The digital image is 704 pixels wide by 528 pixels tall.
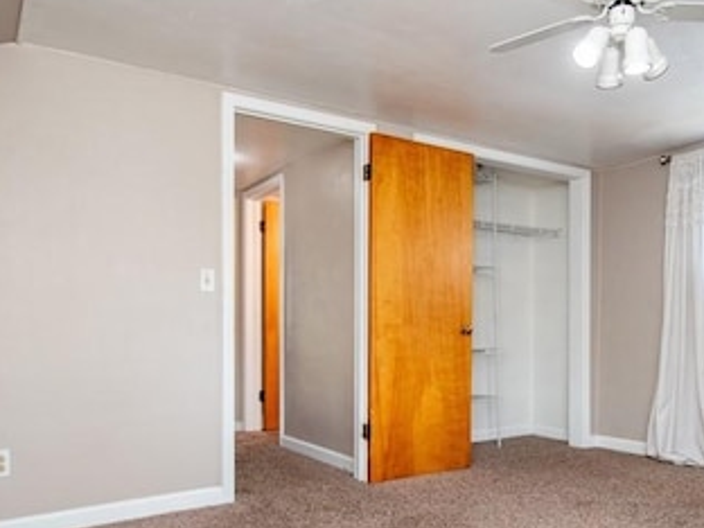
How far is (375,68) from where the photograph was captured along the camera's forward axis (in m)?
3.30

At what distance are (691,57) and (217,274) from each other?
2603mm

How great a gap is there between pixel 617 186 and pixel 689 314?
1232 millimetres

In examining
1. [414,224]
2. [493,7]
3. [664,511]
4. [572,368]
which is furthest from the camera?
[572,368]

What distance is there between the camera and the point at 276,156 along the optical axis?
5134 mm

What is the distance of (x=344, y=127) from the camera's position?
4051 mm

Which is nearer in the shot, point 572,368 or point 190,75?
point 190,75

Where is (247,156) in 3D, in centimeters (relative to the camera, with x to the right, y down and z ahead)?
(-77, -80, 520)

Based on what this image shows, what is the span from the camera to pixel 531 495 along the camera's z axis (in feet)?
11.5

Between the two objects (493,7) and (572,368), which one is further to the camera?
(572,368)

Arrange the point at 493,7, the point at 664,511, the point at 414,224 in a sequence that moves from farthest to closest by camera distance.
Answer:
the point at 414,224, the point at 664,511, the point at 493,7

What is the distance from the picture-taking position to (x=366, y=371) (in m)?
3.99

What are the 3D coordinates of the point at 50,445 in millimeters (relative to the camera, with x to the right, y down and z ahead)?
(-1357, 842, 3107)

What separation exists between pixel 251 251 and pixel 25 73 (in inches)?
120

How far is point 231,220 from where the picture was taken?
12.0ft

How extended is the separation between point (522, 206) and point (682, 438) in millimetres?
2364

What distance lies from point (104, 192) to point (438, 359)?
7.11 feet

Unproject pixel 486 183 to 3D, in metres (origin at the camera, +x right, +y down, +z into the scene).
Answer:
(1.14, -0.66, 5.38)

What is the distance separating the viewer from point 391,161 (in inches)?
162

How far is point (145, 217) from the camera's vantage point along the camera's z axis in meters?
3.42

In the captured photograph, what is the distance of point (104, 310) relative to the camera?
3280mm

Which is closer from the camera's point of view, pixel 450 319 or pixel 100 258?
pixel 100 258

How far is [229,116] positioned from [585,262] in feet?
9.92
